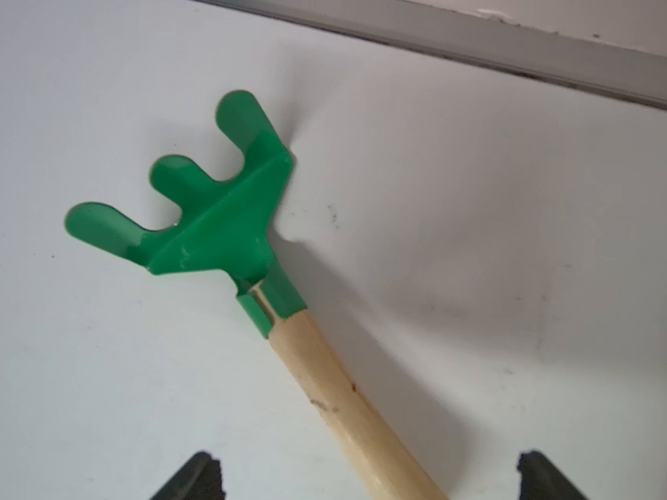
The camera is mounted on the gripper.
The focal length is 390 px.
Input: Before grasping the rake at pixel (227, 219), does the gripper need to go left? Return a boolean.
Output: true
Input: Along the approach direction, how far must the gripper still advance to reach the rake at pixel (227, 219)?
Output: 74 mm
